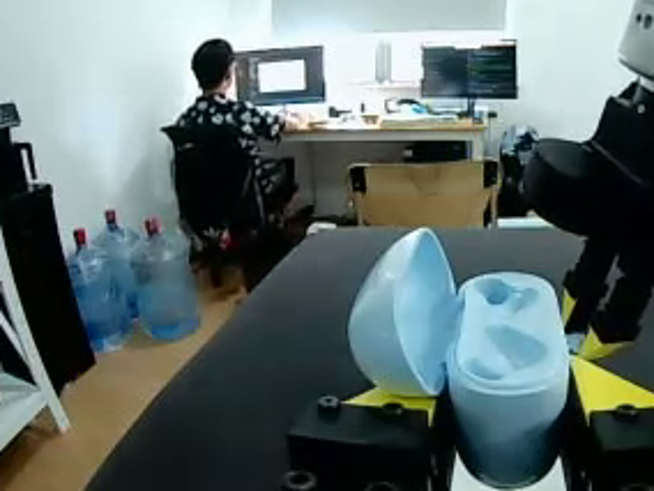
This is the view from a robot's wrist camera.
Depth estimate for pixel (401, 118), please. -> 2.37 m
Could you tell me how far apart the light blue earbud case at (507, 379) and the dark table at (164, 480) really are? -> 0.29 m
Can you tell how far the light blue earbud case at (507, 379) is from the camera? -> 0.09 m
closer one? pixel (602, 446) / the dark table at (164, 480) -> pixel (602, 446)
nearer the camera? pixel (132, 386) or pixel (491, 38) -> pixel (132, 386)
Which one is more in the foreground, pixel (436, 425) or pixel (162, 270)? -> pixel (436, 425)
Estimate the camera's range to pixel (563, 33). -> 2.31 m
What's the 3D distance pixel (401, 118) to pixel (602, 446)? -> 2.42 m
